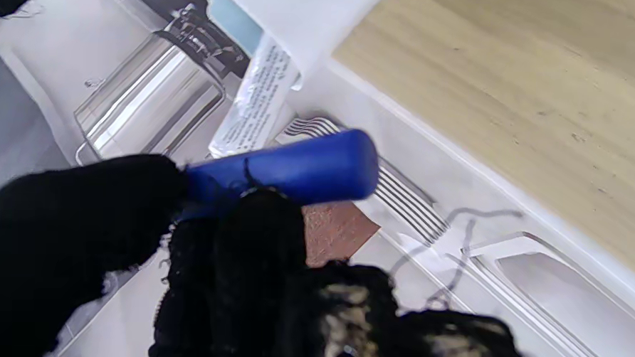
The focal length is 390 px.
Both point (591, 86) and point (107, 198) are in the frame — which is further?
point (591, 86)

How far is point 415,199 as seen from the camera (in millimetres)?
507

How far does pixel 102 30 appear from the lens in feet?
2.543

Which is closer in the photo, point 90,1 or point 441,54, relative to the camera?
point 441,54

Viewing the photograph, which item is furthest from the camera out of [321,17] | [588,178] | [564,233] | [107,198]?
[564,233]

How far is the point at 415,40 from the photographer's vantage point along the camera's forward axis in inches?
15.02

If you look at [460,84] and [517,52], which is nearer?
[517,52]

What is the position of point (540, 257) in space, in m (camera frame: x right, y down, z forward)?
(0.249, 0.091, 0.481)

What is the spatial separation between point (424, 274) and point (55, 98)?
0.789 metres

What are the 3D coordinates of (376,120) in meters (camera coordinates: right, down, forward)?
(0.075, -0.076, 0.548)

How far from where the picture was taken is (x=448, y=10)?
313mm

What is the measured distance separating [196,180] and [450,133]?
0.438 metres

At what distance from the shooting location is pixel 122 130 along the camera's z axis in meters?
0.691

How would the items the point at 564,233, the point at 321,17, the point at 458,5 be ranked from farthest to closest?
the point at 564,233 → the point at 458,5 → the point at 321,17

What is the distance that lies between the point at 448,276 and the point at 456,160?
0.466ft

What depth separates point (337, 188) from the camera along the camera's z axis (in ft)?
0.302

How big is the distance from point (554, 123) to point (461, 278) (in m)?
0.226

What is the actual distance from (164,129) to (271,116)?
501mm

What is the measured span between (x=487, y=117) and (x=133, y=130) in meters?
0.578

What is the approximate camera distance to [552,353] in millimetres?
464

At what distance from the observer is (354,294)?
6.9cm

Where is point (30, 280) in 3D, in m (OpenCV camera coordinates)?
(-0.045, 0.016, 0.053)

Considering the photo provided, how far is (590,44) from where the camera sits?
0.249 metres
